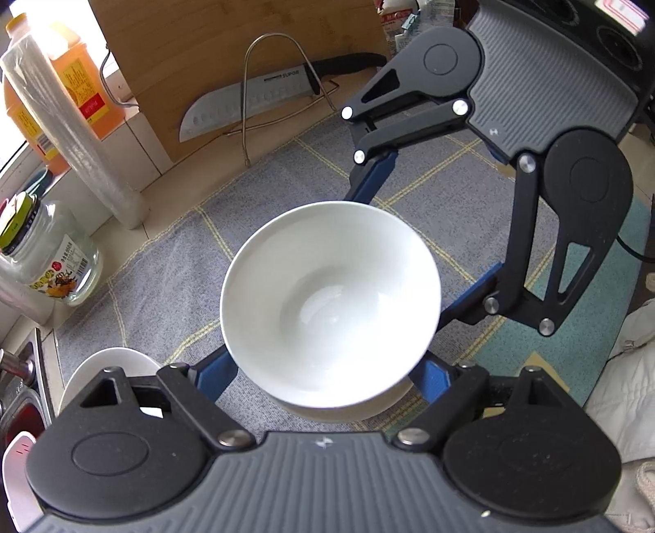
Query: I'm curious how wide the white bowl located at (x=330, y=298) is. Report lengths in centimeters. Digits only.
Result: 10.1
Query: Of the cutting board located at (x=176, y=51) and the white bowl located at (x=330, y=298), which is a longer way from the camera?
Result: cutting board
